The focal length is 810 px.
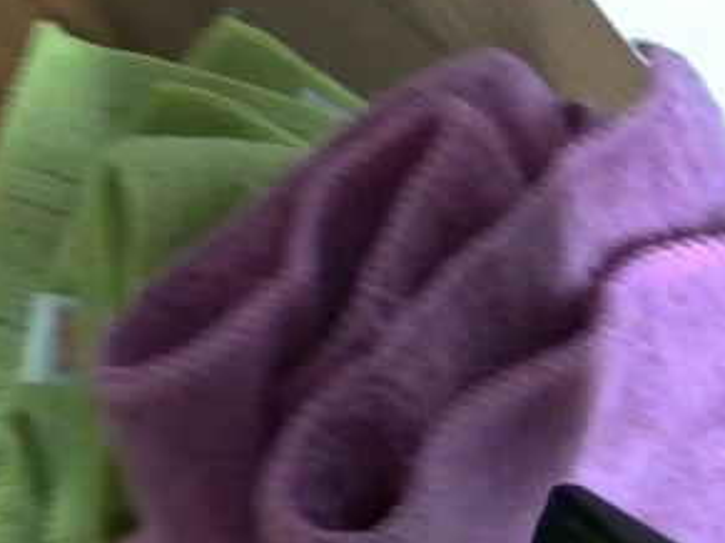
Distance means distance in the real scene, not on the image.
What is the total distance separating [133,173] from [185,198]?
1.2 centimetres

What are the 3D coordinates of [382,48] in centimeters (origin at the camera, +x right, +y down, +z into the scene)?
(0.5, -6.9, 25.5)

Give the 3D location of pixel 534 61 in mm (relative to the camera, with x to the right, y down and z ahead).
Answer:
(58, -73, 295)

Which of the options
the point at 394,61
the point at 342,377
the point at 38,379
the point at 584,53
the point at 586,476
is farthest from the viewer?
the point at 584,53

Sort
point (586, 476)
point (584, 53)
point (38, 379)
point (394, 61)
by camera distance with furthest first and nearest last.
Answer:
point (584, 53) > point (394, 61) > point (38, 379) > point (586, 476)

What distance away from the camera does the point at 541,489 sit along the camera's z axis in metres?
0.14

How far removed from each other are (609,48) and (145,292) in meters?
0.24

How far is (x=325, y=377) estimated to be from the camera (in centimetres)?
13.3

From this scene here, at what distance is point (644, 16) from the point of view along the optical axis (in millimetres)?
329

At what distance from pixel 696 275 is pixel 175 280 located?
0.09 m

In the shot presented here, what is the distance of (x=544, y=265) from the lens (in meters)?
0.15

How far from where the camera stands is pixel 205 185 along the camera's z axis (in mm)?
169

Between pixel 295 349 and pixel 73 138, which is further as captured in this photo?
pixel 73 138

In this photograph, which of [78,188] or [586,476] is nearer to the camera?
[586,476]

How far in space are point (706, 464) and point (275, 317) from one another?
9.4 cm

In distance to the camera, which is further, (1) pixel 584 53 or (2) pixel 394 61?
(1) pixel 584 53

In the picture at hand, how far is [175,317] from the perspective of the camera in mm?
133

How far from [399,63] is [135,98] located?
0.324ft

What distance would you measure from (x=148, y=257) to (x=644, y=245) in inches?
3.66

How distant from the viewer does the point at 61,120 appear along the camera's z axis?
0.18 m

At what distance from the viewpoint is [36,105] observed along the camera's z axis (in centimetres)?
17.7

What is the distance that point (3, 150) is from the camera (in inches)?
6.92

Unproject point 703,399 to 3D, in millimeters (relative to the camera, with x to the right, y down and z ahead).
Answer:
(63, 24, 170)
